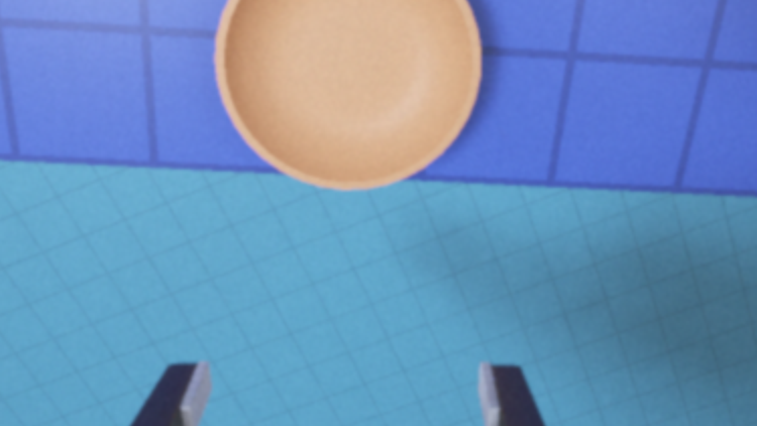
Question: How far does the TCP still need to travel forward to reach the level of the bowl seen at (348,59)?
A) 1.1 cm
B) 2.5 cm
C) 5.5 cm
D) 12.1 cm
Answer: D)

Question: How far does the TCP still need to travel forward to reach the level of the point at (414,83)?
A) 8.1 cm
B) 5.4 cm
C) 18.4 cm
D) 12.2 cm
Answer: D)

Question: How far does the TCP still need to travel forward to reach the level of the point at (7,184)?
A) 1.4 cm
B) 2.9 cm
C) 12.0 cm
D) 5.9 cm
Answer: C)

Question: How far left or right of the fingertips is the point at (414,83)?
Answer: 2.0 cm to the right

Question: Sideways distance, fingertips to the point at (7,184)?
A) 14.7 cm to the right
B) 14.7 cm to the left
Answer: B)

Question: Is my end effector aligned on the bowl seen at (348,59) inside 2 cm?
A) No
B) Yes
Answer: A)

